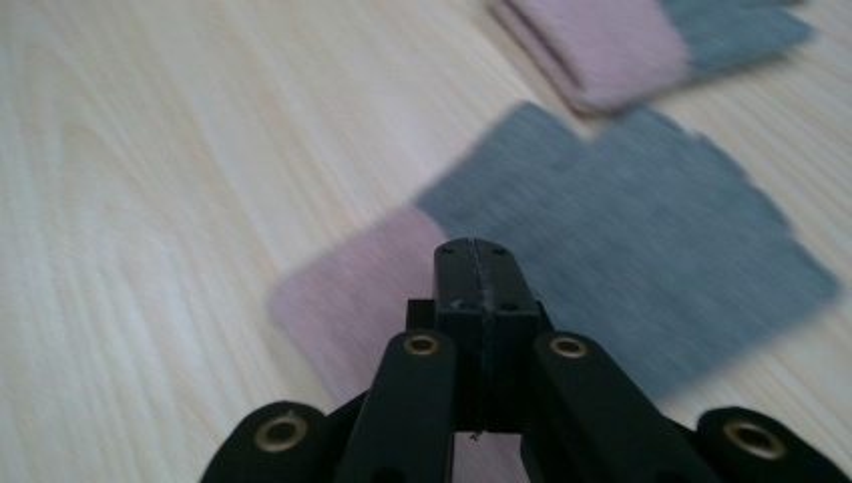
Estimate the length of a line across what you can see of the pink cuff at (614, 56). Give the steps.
True span ≈ 5.9 cm
Edge pixels: (533, 56), (688, 56)
Span in pixels = 688 - 533 = 155 px
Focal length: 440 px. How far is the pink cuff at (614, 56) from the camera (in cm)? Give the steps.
Distance = focal length × true span / span in pixels = 440 × 5.9 / 155 = 16.7 cm
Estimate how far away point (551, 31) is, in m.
0.161
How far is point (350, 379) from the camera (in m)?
0.127
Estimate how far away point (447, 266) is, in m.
0.093
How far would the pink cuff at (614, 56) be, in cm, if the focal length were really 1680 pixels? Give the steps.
Distance = focal length × true span / span in pixels = 1680 × 5.9 / 155 = 63.9 cm
